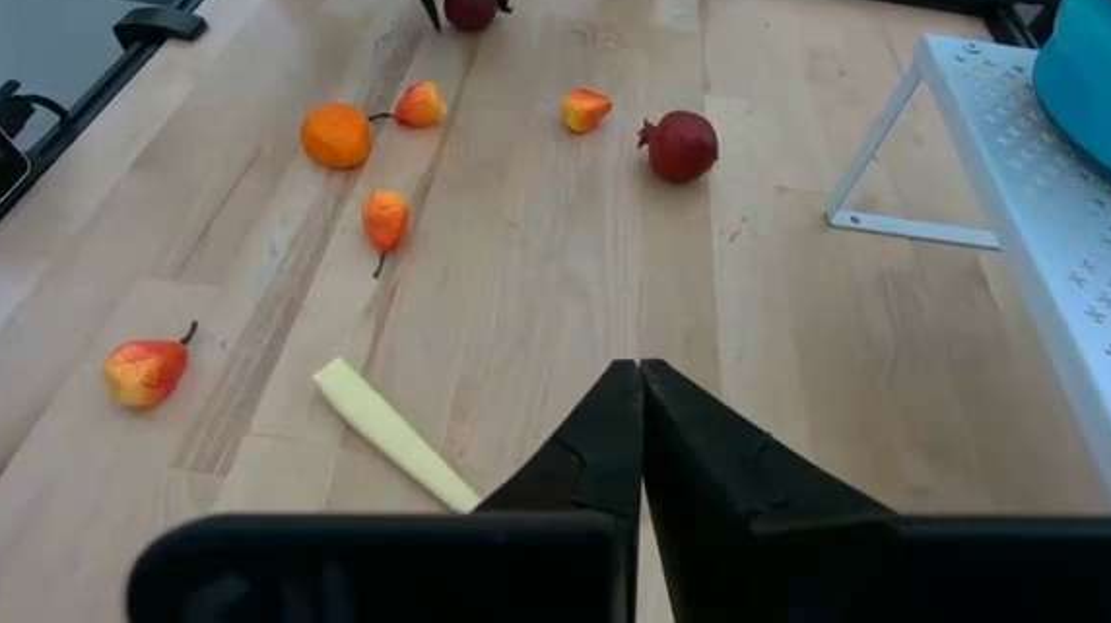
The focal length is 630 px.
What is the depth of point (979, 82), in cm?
31.3
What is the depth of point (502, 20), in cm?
54.6
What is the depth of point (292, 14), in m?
0.516
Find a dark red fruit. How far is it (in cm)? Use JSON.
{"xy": [469, 2], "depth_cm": 50.6}
